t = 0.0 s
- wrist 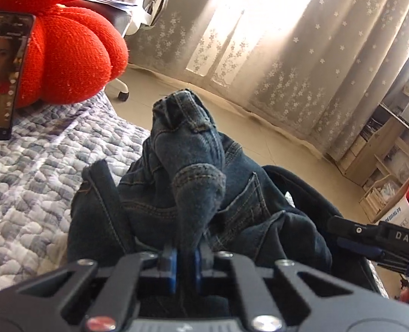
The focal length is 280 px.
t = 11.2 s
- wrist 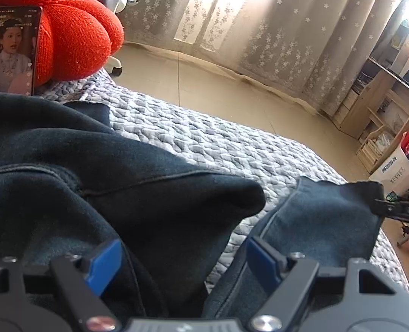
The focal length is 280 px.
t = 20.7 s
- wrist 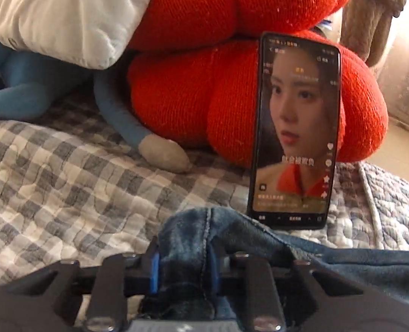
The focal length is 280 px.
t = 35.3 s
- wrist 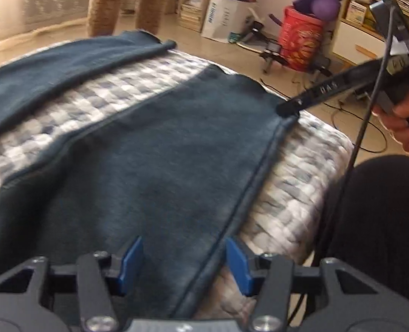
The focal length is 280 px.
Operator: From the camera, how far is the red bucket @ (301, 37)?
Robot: 1.4 m.
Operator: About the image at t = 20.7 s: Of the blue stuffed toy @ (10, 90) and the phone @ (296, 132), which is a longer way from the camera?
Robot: The blue stuffed toy.
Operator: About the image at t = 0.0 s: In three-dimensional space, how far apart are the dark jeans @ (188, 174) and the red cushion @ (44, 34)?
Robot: 0.4 m.
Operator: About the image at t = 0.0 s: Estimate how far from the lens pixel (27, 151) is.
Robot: 0.3 m.
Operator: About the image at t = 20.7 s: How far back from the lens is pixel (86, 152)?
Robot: 0.2 m.
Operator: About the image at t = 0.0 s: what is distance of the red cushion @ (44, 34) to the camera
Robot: 0.3 m.
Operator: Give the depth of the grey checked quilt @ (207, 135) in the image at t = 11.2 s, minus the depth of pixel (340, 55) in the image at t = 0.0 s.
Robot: -1.4 m.
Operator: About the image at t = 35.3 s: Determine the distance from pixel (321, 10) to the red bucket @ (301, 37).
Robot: 0.2 m.
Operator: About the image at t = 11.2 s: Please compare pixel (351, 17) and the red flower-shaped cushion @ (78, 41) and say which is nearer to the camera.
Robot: The red flower-shaped cushion @ (78, 41).
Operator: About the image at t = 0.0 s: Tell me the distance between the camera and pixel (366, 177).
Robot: 2.3 m.
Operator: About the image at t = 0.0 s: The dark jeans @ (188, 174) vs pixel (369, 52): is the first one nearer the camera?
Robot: Yes.
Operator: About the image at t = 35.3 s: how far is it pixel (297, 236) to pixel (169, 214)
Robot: 0.1 m.
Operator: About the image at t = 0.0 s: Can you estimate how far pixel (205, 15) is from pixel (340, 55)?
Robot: 1.0 m.
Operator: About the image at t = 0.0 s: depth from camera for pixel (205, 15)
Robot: 1.7 m.
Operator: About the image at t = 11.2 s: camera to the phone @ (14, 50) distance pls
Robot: 0.3 m.
